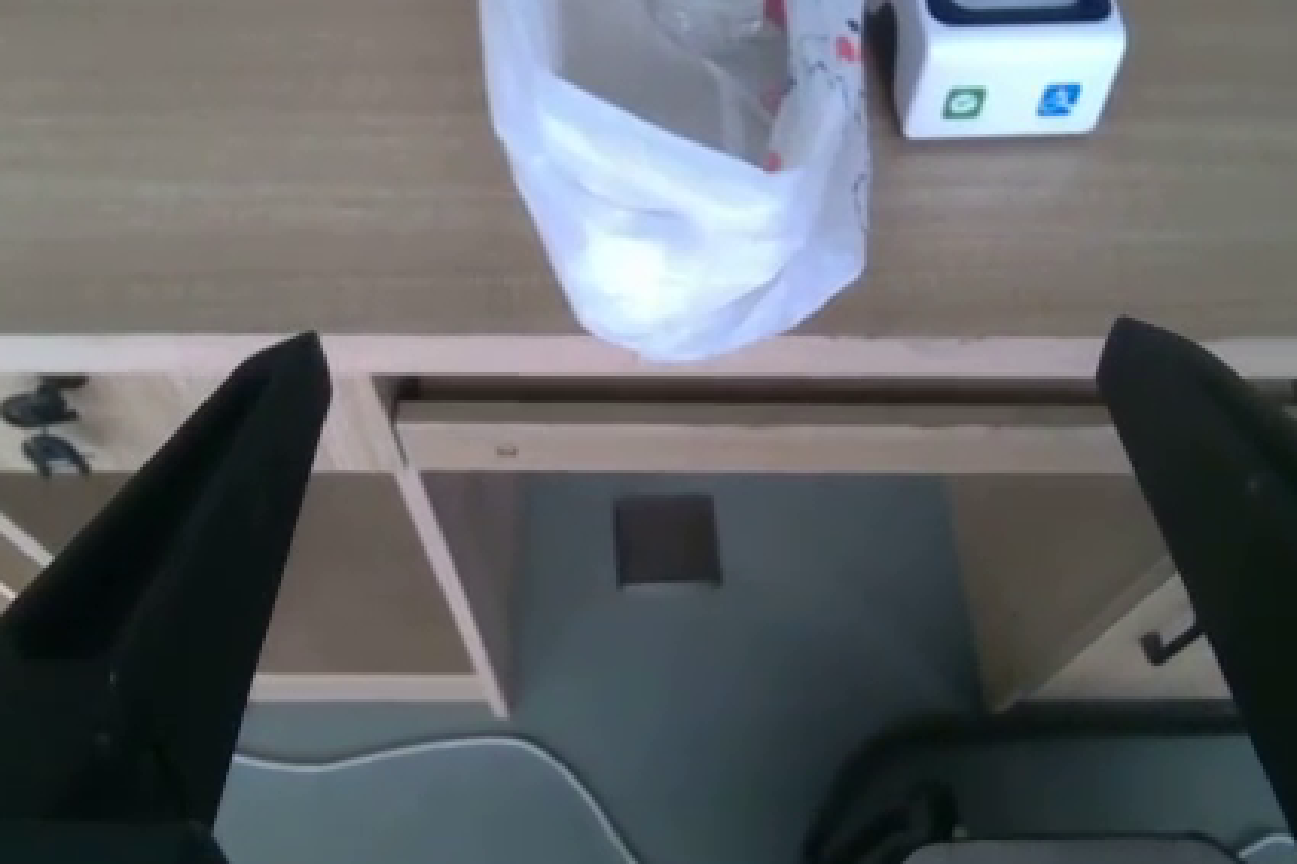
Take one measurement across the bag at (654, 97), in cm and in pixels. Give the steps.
Real size ~ 13.3 cm
Opposite edges: (489, 97), (865, 97)
Size in the image = 865 - 489 = 376 px
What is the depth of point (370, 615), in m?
0.963
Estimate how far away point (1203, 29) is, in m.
0.535
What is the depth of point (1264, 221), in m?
0.460
